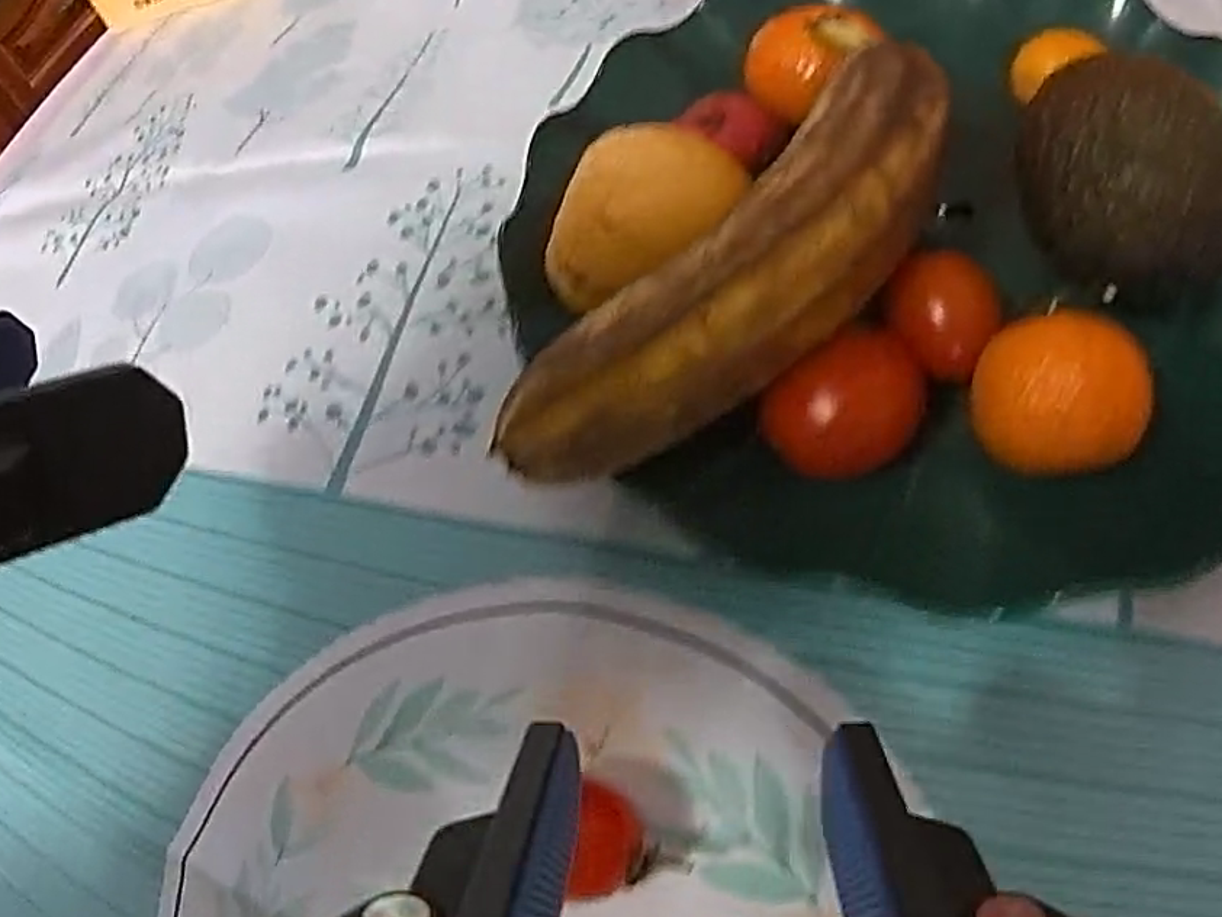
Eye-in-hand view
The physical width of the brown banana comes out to 3.2cm.
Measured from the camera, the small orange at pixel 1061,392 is 16.6cm away.
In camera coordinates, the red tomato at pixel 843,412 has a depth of 18.5cm.
